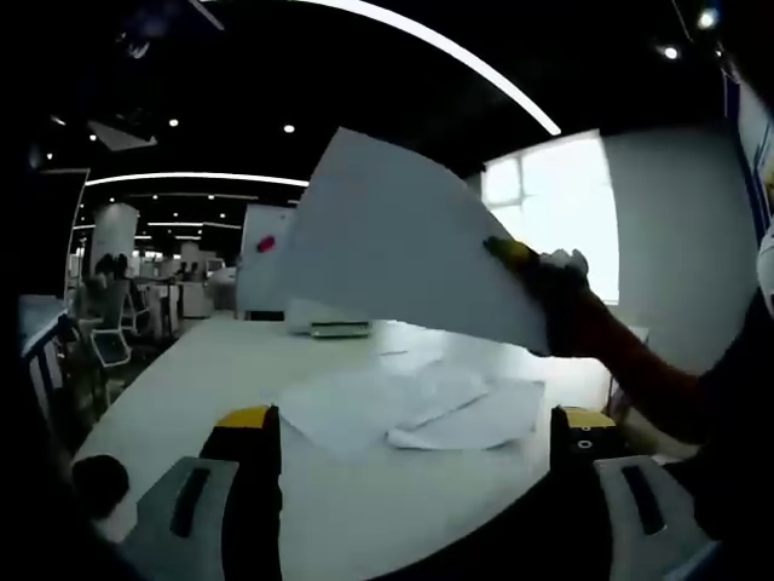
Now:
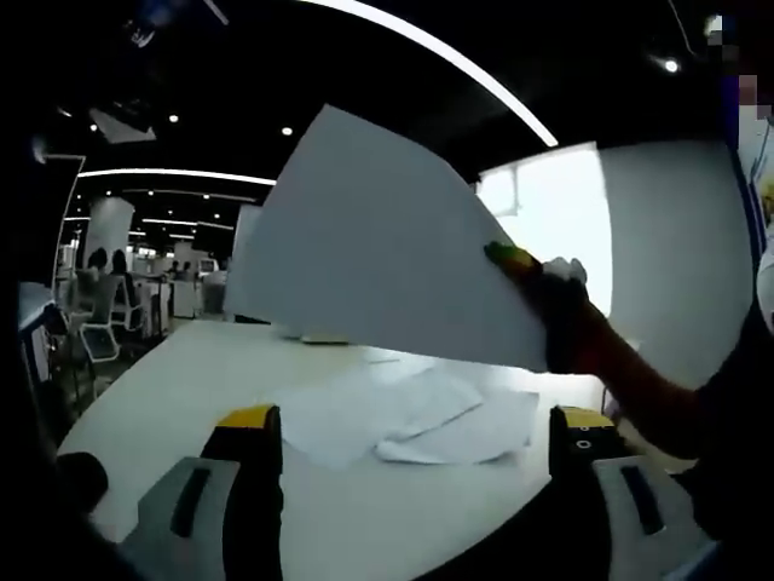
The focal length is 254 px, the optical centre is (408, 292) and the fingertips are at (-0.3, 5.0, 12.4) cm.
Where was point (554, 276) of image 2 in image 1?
[551, 266]
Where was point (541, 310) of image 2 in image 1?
[541, 301]
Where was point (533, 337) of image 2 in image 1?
[533, 322]
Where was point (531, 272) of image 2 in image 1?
[528, 263]
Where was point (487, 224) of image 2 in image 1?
[486, 222]
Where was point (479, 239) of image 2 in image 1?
[479, 235]
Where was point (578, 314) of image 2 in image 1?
[577, 303]
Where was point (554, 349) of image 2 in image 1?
[554, 333]
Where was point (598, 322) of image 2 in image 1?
[596, 310]
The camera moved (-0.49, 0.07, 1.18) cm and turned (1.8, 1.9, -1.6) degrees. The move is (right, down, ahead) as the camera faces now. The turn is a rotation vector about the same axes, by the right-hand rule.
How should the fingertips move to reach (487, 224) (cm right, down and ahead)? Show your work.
Match in image 1: (486, 222)
Lens distortion: small
Without the rotation = (486, 222) rotated by (-1.8, -1.9, 1.6) degrees = (478, 233)
Parallax in x = 478 − 487 = -9 px, too small to triangulate
Estimated depth ≈ 25.9 cm
Right of the camera ≈ 8.6 cm
Down from the camera ≈ -7.3 cm
From the fingertips = (right, down, depth) − fingertips = (8.6, -7.3, 25.9) − (-0.3, 5.0, 12.4) = (8.9, -12.3, 13.5) cm
Would the fingertips close on that exact spot? no
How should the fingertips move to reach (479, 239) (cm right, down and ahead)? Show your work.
Match in image 1: (479, 235)
Lens distortion: small
Without the rotation = (479, 235) rotated by (-1.8, -1.9, 1.6) degrees = (471, 246)
Parallax in x = 471 − 479 = -8 px, too small to triangulate
Estimated depth ≈ 24.4 cm
Right of the camera ≈ 7.1 cm
Down from the camera ≈ -5.3 cm
From the fingertips = (right, down, depth) − fingertips = (7.1, -5.3, 24.4) − (-0.3, 5.0, 12.4) = (7.4, -10.3, 12.0) cm
Would the fingertips close on that exact spot? no
